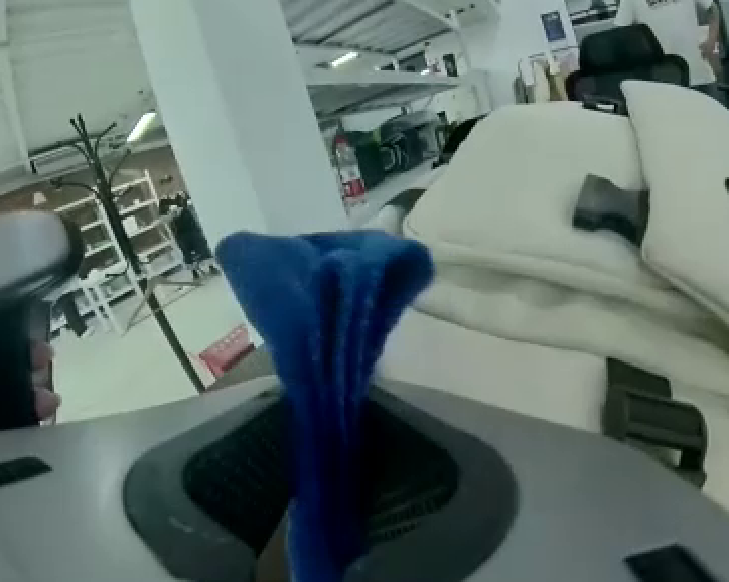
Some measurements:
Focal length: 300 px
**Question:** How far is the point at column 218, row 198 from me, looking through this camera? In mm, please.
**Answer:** Somewhere near 513 millimetres.

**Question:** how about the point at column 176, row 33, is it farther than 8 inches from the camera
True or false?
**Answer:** True.

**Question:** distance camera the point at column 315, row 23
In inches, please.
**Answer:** Looks like 41.9 inches.

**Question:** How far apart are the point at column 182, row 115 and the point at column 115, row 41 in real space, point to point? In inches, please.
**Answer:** Looks like 109.1 inches.

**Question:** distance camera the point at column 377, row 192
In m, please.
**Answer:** It's roughly 1.088 metres from the lens.

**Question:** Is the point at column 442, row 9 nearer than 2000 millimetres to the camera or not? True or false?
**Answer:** False.

